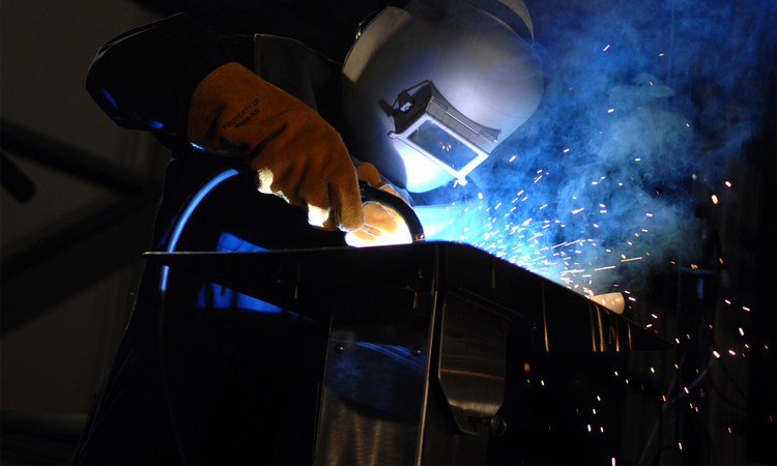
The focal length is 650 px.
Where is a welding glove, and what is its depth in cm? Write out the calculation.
Pixel: (279, 145)
Opposite edges: (202, 81), (364, 217)
Size in pixels = √((364 - 202)² + (217 - 81)²) = 212 px
Real size ≈ 27.5 cm
Distance from the camera = focal length × real size / size in pixels = 650 × 27.5 / 212 = 84.3 cm
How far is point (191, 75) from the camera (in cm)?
88.8
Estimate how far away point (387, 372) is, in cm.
60.2
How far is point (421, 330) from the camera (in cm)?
58.2
